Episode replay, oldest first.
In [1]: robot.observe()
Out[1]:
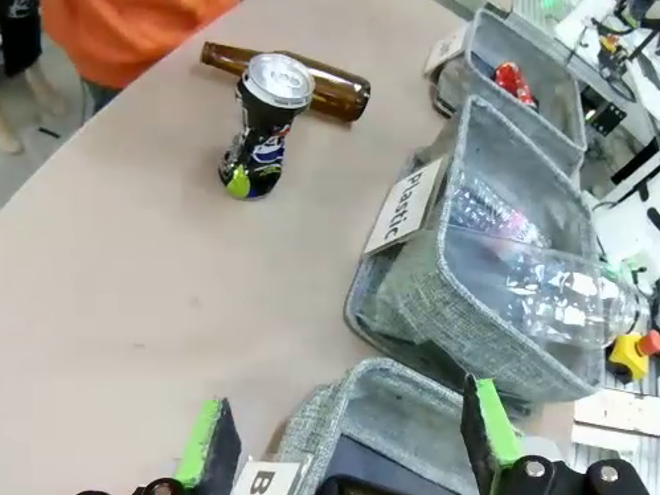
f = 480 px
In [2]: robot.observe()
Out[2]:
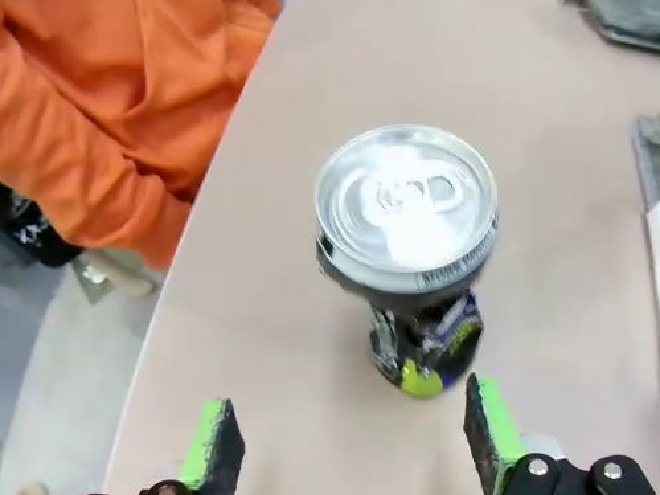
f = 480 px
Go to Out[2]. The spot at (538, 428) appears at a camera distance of twenty-one centimetres.
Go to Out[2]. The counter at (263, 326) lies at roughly twenty-seven centimetres from the camera.
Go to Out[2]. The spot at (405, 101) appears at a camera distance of thirty-four centimetres.
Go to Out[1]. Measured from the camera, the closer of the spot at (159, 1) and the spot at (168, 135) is the spot at (168, 135).
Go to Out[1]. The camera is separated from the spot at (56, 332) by thirty-one centimetres.
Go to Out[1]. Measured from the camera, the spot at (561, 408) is forty-six centimetres away.
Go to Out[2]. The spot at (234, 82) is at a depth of forty-seven centimetres.
